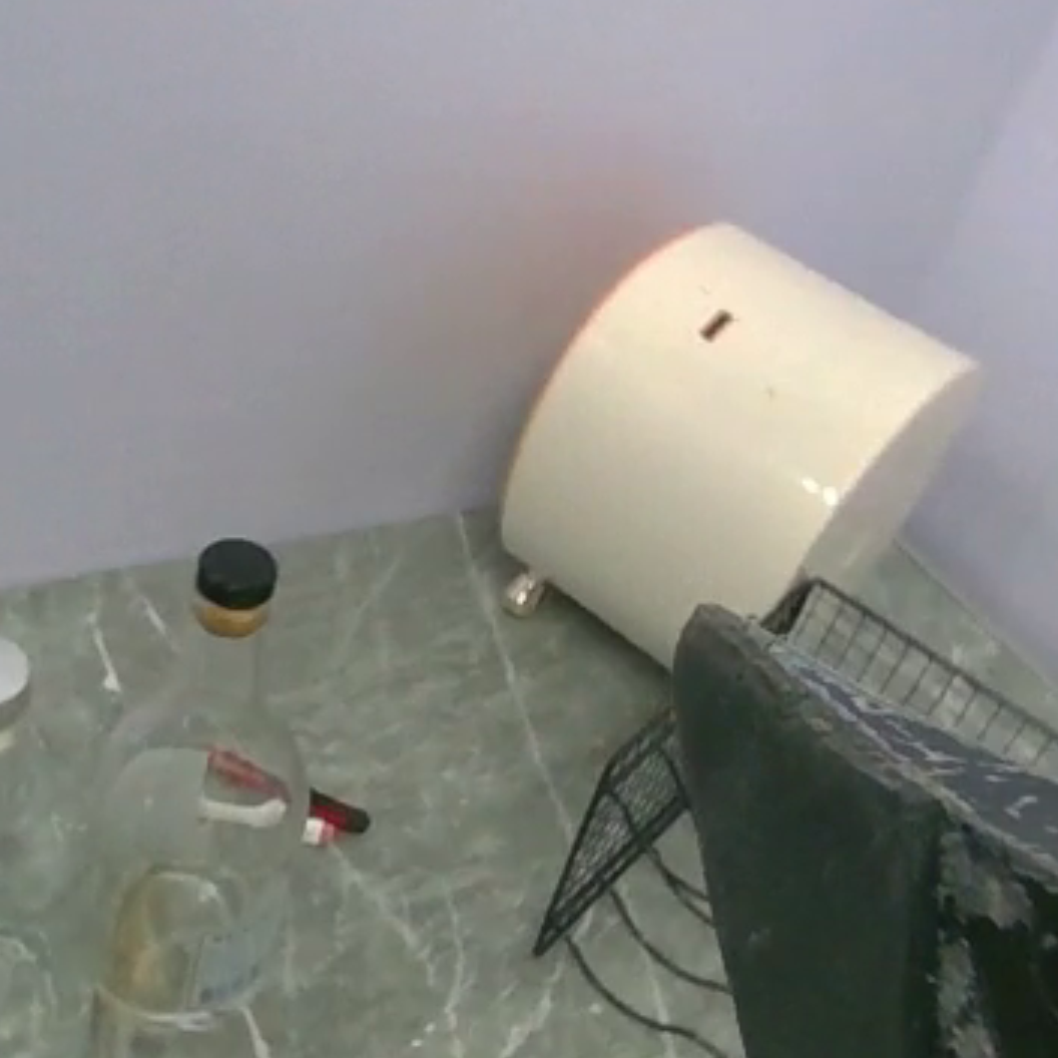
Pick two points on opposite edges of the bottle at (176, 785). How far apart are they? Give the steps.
True size ≈ 8.2 cm
Edges: (100, 785), (305, 785)
Size in pixels = 305 − 100 = 205 px
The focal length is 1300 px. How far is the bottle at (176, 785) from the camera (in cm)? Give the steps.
Depth = focal length × true size / size in pixels = 1300 × 8.2 / 205 = 52.0 cm
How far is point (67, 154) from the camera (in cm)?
64.2
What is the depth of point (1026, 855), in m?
0.077
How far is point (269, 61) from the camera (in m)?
0.654
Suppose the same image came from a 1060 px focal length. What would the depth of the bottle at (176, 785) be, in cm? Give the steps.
Depth = focal length × true size / size in pixels = 1060 × 8.2 / 205 = 42.4 cm
